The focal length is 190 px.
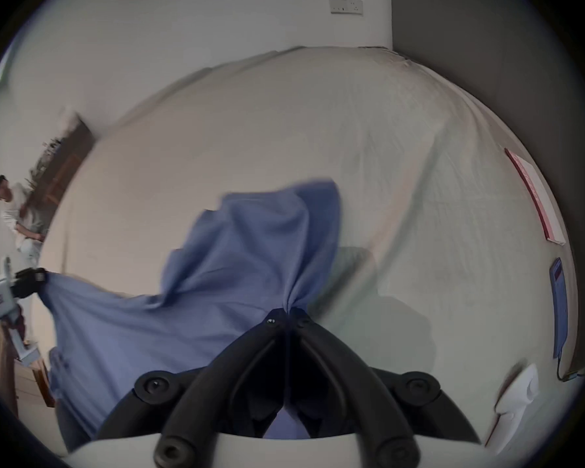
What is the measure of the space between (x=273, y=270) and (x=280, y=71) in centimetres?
58.4

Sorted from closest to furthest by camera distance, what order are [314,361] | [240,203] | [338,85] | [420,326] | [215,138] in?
[314,361] → [420,326] → [240,203] → [215,138] → [338,85]

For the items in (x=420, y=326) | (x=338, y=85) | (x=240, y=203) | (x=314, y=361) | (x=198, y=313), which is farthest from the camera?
(x=338, y=85)

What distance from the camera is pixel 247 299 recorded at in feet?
0.493

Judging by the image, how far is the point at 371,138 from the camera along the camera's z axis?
0.711 ft

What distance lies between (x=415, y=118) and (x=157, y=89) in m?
1.362

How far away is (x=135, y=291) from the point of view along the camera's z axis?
0.168 m

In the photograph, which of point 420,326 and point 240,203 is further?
point 240,203

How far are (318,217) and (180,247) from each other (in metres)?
0.154

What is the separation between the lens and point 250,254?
161mm

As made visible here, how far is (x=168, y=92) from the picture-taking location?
63.2cm

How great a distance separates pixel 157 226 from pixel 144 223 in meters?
0.034

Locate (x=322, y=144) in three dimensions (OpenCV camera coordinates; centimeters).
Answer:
(4.0, -11.6, 22.2)

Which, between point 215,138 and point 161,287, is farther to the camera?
point 215,138

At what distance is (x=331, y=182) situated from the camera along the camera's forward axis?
189mm

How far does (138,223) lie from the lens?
21.8 cm

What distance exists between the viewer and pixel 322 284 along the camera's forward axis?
0.145 meters

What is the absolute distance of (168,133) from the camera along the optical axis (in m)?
0.343

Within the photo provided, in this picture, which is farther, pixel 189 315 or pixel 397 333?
pixel 189 315

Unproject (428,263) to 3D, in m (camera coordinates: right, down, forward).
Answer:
(0.123, 0.027, 0.138)

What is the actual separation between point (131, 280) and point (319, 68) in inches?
25.87

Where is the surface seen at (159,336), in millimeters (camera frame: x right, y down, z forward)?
(-137, 107, 141)

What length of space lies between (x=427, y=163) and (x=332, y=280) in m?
0.193
